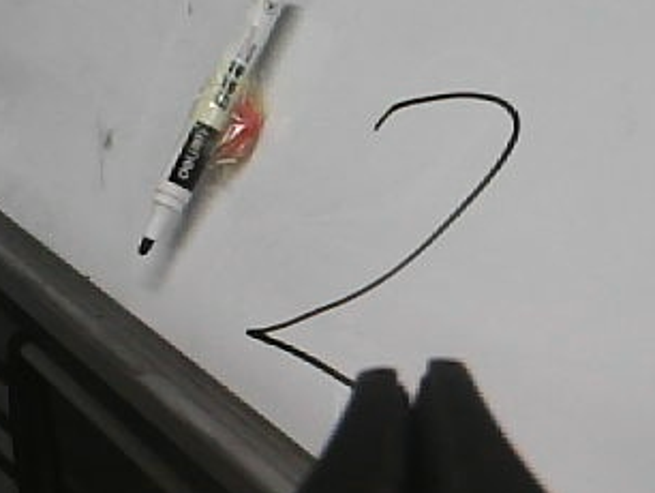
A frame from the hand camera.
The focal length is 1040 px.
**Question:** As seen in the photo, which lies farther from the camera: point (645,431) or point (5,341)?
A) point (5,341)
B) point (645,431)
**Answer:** A

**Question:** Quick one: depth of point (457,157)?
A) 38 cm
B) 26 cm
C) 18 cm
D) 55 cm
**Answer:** A

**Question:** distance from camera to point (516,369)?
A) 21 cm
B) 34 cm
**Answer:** B

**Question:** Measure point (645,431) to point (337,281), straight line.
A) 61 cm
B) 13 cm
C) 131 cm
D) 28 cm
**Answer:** B

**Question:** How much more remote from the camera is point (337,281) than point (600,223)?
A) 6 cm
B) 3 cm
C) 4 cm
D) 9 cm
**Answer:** A

